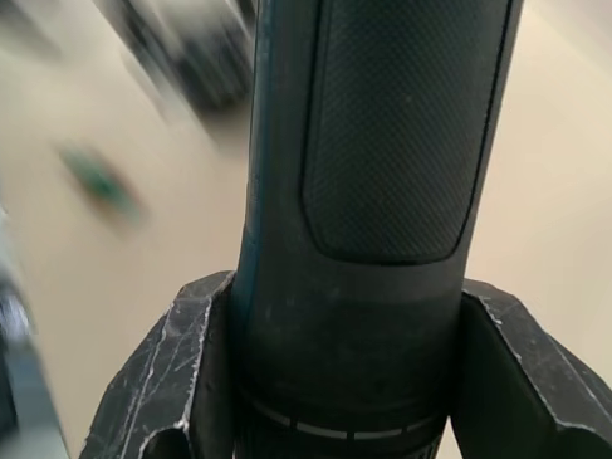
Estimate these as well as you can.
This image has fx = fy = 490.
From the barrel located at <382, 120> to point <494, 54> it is 0.7 inches.
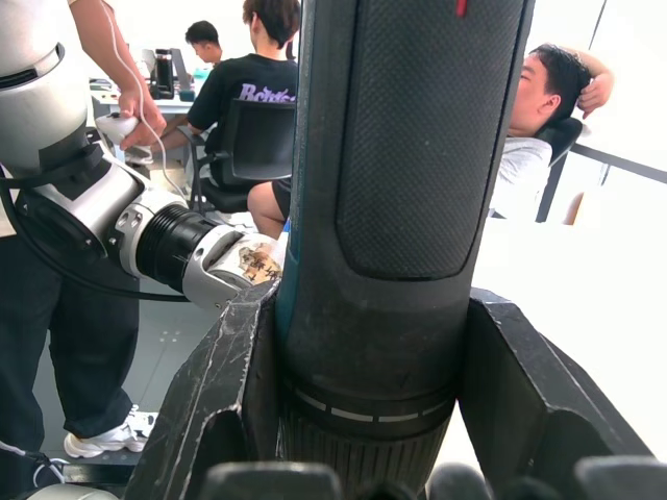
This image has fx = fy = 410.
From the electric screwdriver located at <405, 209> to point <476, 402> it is 1.6 inches.
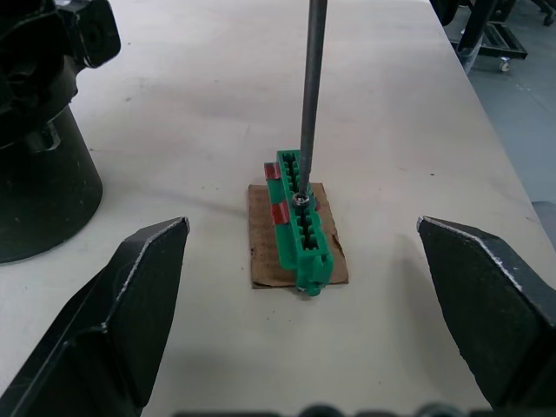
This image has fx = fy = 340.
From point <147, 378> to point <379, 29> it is 9.2 inches.
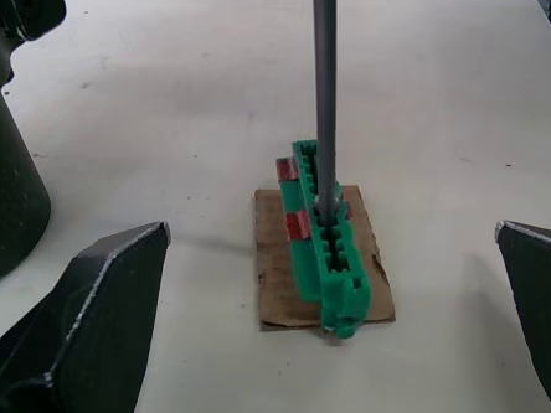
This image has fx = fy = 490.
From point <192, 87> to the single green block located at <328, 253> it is 3.5 inches.
